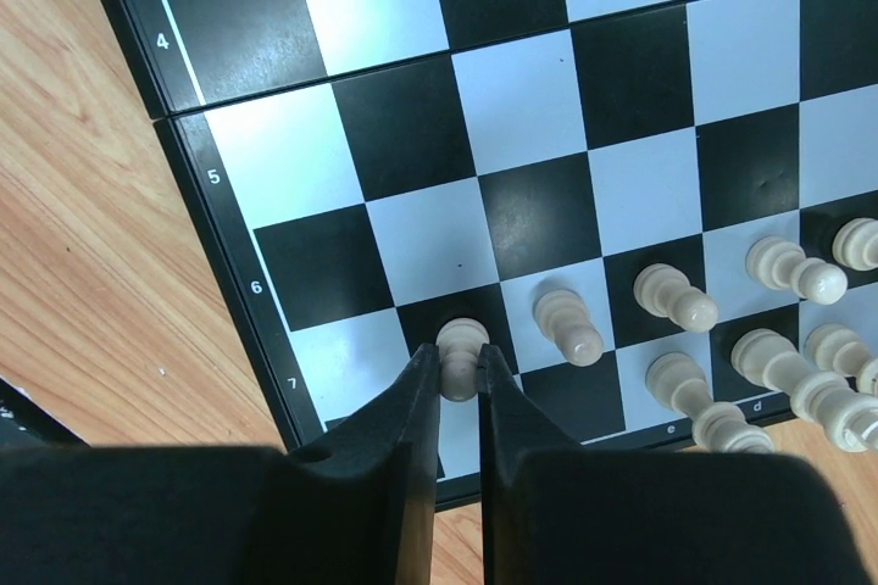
- gap fingertips the cream pawn near [461, 345] (meters): 0.005
